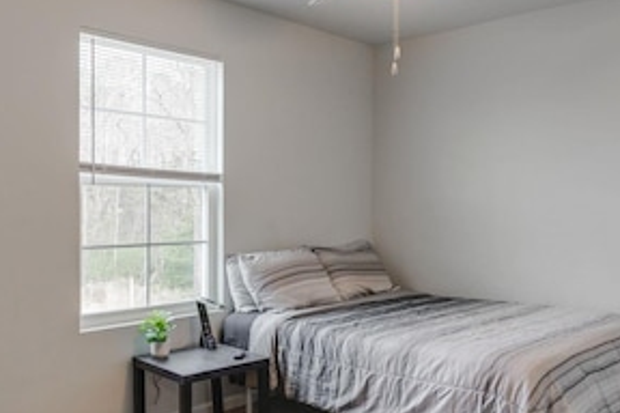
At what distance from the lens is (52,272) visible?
321 centimetres

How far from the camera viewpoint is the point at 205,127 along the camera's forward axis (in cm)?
395

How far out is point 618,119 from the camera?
3.78 metres

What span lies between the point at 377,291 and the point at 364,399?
1378 millimetres

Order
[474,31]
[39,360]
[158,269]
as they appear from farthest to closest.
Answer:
[474,31] → [158,269] → [39,360]

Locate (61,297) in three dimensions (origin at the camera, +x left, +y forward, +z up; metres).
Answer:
(1.20, 3.23, -0.45)

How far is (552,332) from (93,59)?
8.68ft

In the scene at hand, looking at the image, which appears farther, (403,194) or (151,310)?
(403,194)

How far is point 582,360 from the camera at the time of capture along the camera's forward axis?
279 centimetres

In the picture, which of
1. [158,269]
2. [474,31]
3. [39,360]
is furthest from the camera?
[474,31]

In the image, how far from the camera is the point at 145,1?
11.7 feet

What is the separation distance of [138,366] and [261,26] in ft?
7.12

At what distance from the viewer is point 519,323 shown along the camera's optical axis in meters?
3.34

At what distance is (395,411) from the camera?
289 centimetres

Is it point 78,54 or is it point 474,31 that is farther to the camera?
point 474,31

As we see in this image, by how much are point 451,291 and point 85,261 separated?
2.43 metres

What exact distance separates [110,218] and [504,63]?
8.60ft

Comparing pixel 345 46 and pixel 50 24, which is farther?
pixel 345 46

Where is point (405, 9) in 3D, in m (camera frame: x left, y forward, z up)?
(-0.60, 4.10, 1.21)

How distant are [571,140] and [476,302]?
1.14 metres

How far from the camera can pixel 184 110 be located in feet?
12.6

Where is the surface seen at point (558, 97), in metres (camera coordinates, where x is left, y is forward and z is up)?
(-1.53, 4.02, 0.66)

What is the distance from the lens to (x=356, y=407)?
121 inches
